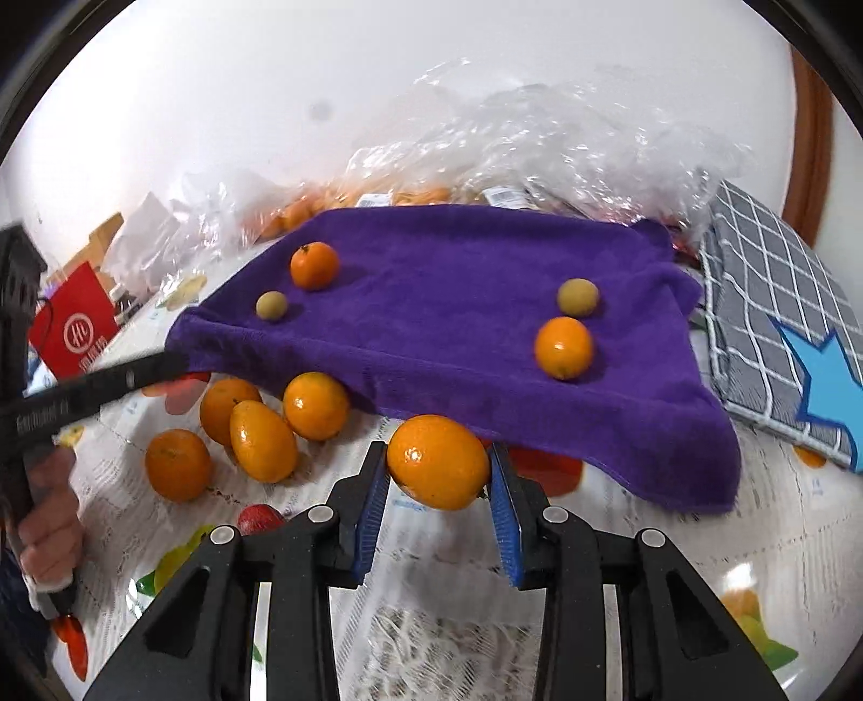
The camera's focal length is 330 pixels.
If the small yellow-green fruit located at (x=576, y=295) were pushed straight away from the orange located at (x=438, y=463), which way would it move from the camera's view, left or right?
a. left b. right
-> b.
Picture a shutter sliding up over the image from the bottom. Which gets covered first: the orange located at (x=438, y=463) or the small yellow-green fruit located at (x=576, y=295)?
a. the orange b. the small yellow-green fruit
-> a.
In a pixel editor, which arrow, right or left, would you hold to drag a marker placed on the small yellow-green fruit located at (x=576, y=295) over to the orange located at (x=438, y=463)?
a. right b. left
-> b.
